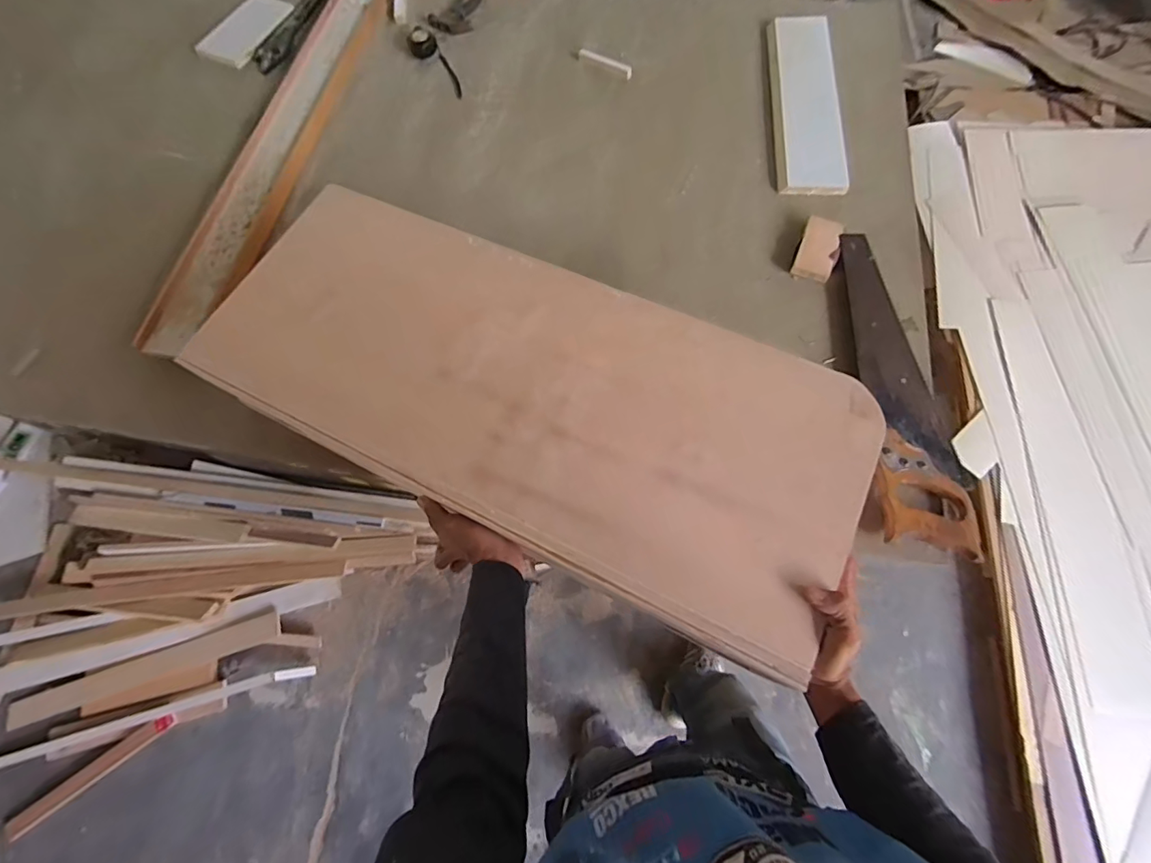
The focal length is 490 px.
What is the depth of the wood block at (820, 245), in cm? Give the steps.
Endpoints: (828, 219), (808, 279)
Actual size ≈ 10.7 cm
Size in the image = sqrt((828 - 808)^2 + (279 - 219)^2) = 63 px
Distance = focal length * actual size / size in the image = 490 * 10.7 / 63 = 83.2 cm
